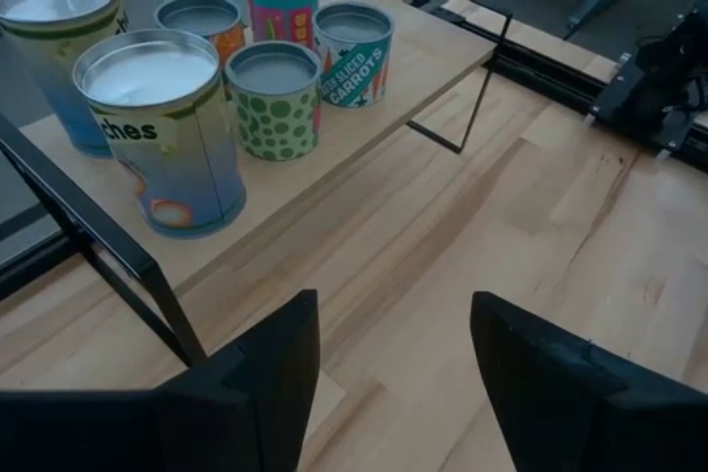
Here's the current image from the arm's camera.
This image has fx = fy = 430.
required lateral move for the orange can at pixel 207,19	left
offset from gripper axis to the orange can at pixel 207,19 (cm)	left: 13.0, then up: 10.5
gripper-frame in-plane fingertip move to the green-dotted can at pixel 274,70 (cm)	left: 7.1, then up: 6.6
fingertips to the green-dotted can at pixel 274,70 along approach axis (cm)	21.1
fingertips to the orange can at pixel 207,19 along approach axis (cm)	26.3
